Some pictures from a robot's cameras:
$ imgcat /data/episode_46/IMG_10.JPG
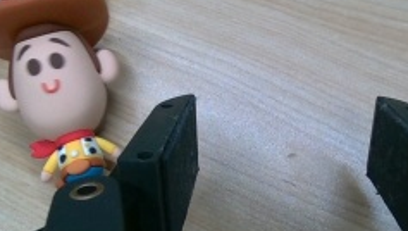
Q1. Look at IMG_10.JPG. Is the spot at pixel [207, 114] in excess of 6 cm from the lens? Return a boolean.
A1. true

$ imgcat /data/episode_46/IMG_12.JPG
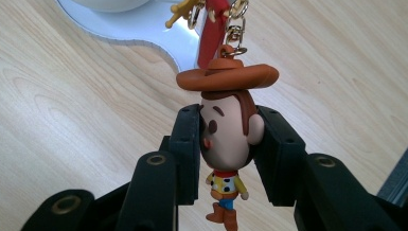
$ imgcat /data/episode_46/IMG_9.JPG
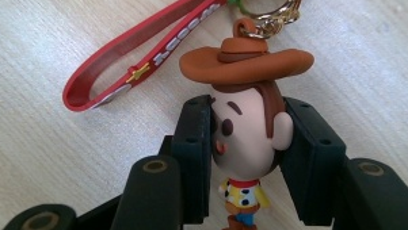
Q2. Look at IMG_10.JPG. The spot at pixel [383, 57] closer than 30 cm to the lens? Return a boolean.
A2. true

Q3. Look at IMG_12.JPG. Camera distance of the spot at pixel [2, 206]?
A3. 24.5 cm

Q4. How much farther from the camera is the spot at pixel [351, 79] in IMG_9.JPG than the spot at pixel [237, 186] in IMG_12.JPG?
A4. 2.2 cm

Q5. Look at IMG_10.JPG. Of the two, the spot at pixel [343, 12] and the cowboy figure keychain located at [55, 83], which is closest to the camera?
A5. the cowboy figure keychain located at [55, 83]

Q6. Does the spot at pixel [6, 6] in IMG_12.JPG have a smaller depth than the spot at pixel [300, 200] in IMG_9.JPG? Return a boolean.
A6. false

